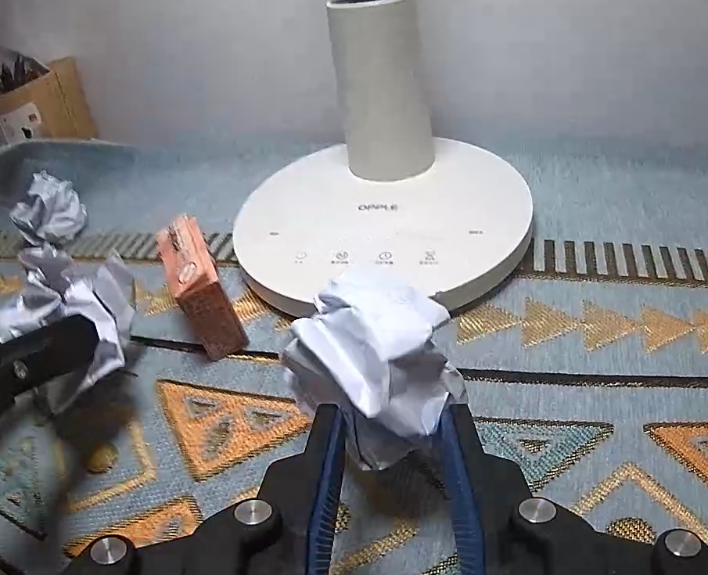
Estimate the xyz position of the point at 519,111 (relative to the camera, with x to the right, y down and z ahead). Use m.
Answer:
(0.104, -0.113, 0.280)

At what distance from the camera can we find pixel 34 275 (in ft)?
0.536

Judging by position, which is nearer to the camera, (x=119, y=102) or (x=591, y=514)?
(x=591, y=514)

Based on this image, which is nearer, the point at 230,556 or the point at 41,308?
the point at 230,556

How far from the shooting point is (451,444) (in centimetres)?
10.2

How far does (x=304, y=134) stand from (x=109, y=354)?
219 mm

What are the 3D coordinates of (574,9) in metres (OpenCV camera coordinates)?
(0.126, -0.164, 0.227)

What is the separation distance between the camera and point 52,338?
138 millimetres

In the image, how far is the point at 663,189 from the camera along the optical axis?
0.793ft

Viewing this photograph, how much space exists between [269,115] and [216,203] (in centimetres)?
7.9

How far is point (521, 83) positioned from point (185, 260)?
0.222 meters

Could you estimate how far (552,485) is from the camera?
13.5 cm

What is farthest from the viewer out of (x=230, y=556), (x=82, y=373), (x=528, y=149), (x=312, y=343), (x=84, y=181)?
(x=84, y=181)

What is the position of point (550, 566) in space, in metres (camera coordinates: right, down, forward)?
(0.030, 0.044, 0.062)

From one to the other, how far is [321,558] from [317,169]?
0.776 feet

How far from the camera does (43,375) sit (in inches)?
5.16

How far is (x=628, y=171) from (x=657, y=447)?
19.0 cm

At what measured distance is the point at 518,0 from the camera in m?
0.234

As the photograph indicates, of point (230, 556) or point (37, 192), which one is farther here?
point (37, 192)

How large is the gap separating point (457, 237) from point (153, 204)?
0.223 m

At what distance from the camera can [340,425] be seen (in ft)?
0.355

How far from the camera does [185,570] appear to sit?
0.064m

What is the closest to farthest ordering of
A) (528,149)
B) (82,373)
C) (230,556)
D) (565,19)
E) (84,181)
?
(230,556) < (82,373) < (565,19) < (528,149) < (84,181)
